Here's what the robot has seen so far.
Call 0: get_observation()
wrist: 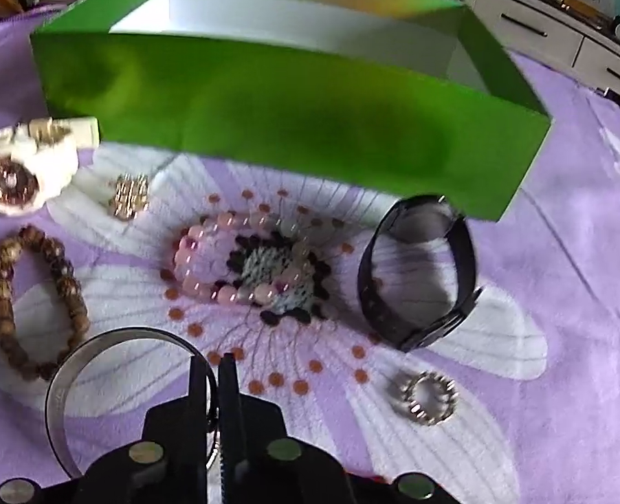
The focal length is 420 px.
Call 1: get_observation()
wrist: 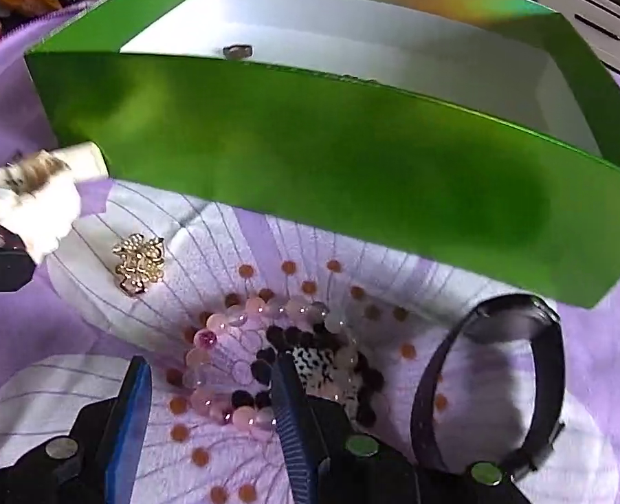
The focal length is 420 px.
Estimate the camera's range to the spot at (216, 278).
The spot at (216, 278) has a depth from the camera of 0.162 m.
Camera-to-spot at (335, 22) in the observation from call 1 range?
Measured from the camera, the spot at (335, 22) in the observation from call 1 is 0.294 m away.
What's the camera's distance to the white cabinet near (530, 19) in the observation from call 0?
The white cabinet near (530, 19) in the observation from call 0 sits 1.471 m from the camera.
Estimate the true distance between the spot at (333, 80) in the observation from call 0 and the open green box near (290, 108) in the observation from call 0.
Taking depth into account, the spot at (333, 80) in the observation from call 0 and the open green box near (290, 108) in the observation from call 0 are 0.027 m apart.
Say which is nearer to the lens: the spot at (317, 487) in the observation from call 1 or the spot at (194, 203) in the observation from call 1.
In the comparison between the spot at (317, 487) in the observation from call 1 and the spot at (194, 203) in the observation from call 1, the closer to the camera is the spot at (317, 487) in the observation from call 1.
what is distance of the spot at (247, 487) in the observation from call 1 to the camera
From the look of it, the spot at (247, 487) in the observation from call 1 is 0.116 m from the camera.
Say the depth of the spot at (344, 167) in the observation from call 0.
From the look of it, the spot at (344, 167) in the observation from call 0 is 0.220 m from the camera.
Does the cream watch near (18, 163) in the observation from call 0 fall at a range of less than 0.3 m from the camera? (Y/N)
Y
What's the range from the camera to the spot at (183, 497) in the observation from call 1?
The distance from the camera to the spot at (183, 497) in the observation from call 1 comes out to 0.111 m.
